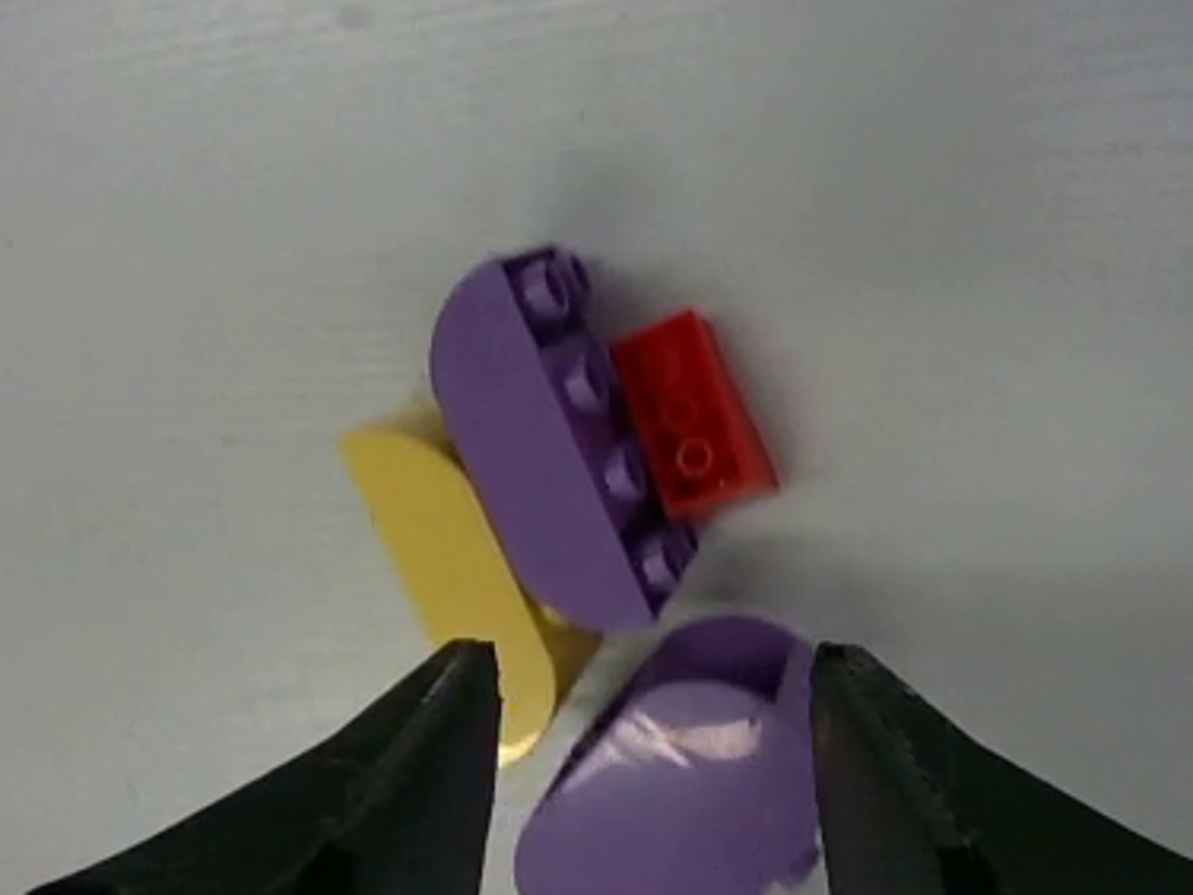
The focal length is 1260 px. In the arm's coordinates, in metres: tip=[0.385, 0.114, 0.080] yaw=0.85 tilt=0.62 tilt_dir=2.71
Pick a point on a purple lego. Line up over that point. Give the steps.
Purple lego: pixel (544, 439)
Spot straight below the gripper: (744, 501)
Error right in the image ≈ -0.027 m
Error up in the image ≈ 0.017 m
Image right, in the arm's axes = (cos(yaw), sin(yaw)) = (cos(0.85), sin(0.85)) = (0.660, 0.751)
Image up, in the arm's axes = (-sin(yaw), cos(yaw)) = (-0.751, 0.660)
Move = error right × image right + error up × image up = -0.027 × (0.660, 0.751) + 0.017 × (-0.751, 0.660) = (-0.031, -0.009) m
Goal = tip + move = (0.385, 0.114) + (-0.031, -0.009) = (0.354, 0.105) m
Distance to move = √((-0.031)² + (-0.009)²) = 0.032 m
Lined up before moving (within 0.02 m)? 0.032 ≥ 0.02, so no
